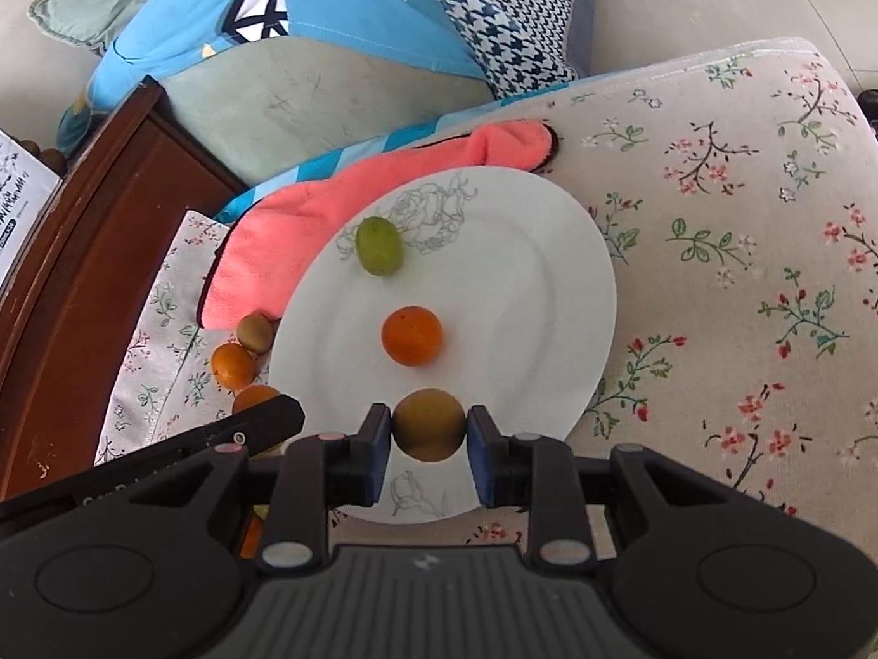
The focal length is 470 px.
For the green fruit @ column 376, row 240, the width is 1.1 inches.
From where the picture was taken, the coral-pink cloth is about 13.5 inches away.
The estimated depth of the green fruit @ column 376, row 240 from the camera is 10.7 inches.
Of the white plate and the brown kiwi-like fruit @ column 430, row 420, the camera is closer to the brown kiwi-like fruit.
